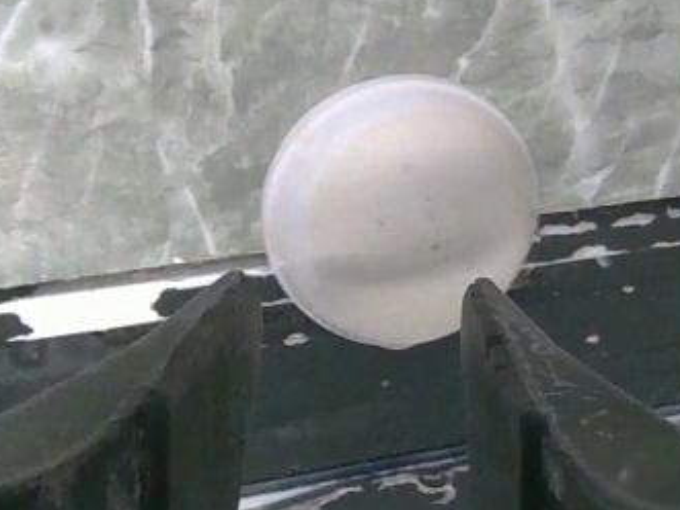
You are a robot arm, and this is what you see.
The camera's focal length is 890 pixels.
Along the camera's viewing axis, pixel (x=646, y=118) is 8.2 inches out.
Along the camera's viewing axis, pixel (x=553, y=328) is 8.9 inches out.
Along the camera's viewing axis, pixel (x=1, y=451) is 3.1 inches out.
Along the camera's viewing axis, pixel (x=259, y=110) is 7.5 inches out.
